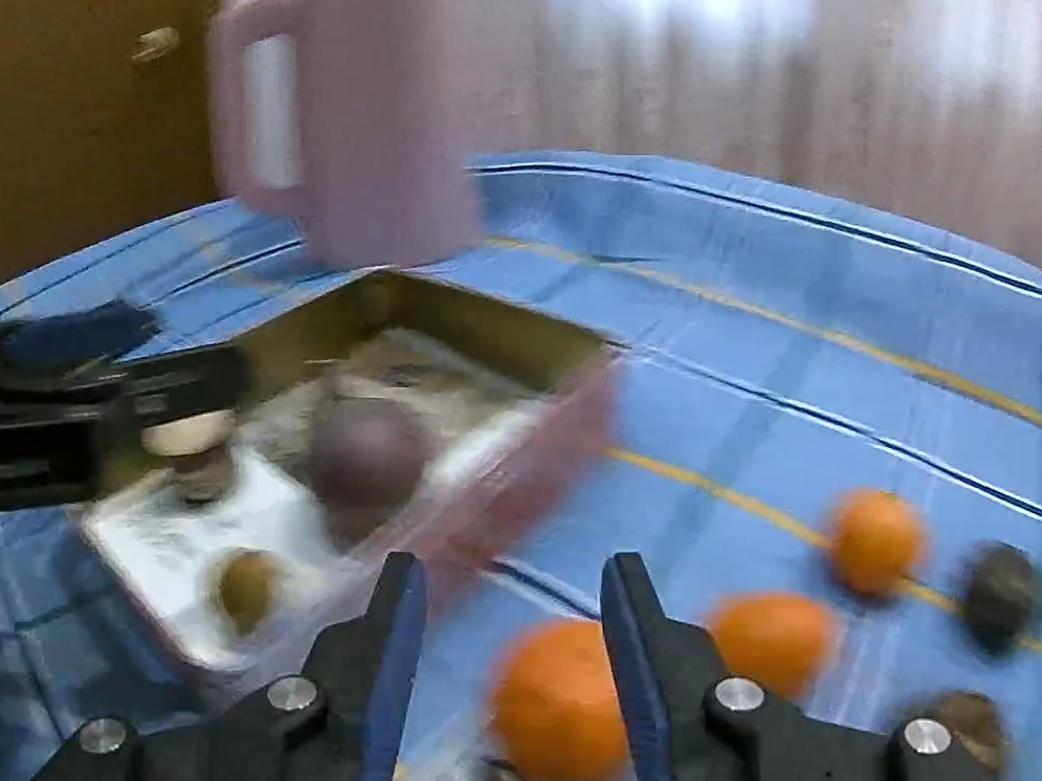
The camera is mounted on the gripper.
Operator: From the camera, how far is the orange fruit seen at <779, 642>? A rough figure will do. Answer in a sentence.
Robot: That's 16 cm.
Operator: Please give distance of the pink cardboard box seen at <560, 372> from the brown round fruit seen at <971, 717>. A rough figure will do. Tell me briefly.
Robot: About 22 cm.
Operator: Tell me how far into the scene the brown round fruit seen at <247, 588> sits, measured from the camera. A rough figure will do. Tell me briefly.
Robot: 18 cm or so.
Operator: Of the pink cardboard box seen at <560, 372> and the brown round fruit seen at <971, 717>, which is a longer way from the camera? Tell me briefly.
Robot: The pink cardboard box, I'd say.
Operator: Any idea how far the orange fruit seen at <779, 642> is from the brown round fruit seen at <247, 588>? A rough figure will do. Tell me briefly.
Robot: roughly 16 cm
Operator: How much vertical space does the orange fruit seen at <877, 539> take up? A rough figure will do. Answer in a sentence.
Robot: It's 3 cm tall.
